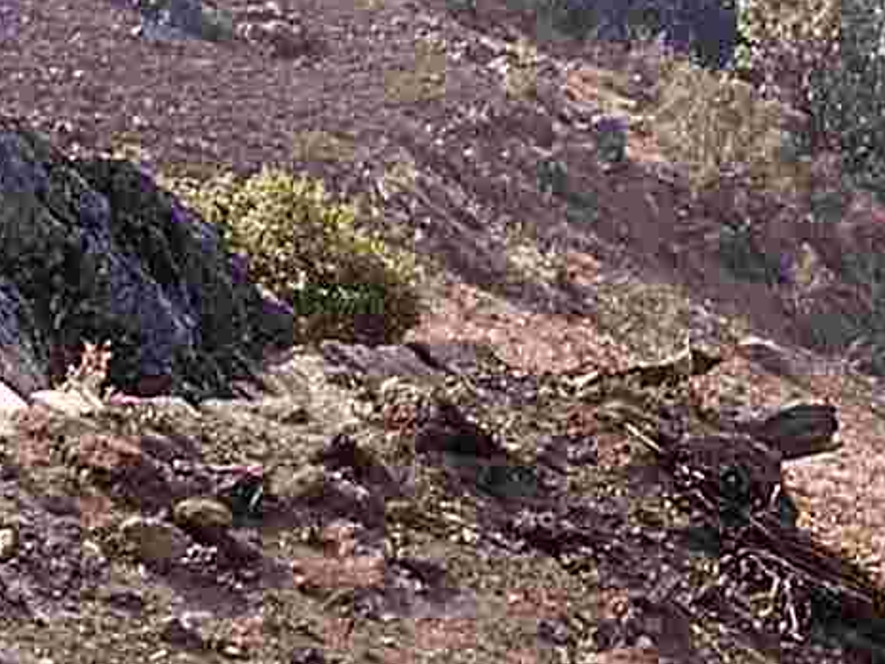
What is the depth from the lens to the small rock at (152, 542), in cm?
491.0
